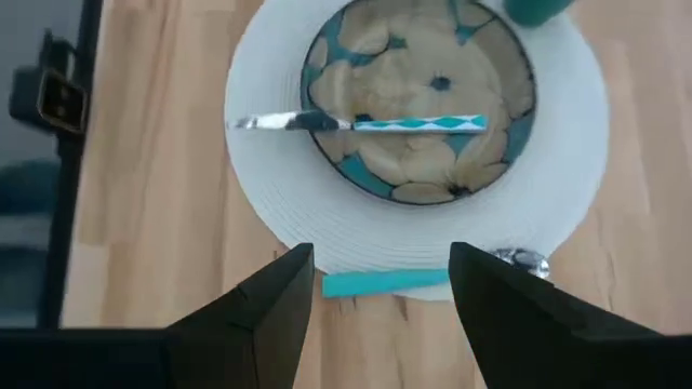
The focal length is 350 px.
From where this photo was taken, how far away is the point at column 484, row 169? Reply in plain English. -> 31 centimeters.
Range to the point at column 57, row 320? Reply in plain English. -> About 31 centimeters.
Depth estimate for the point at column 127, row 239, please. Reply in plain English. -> Estimated at 32 centimeters.
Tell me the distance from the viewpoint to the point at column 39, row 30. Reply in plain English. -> Around 35 centimeters.
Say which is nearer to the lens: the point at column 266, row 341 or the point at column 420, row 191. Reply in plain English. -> The point at column 266, row 341 sits closer.
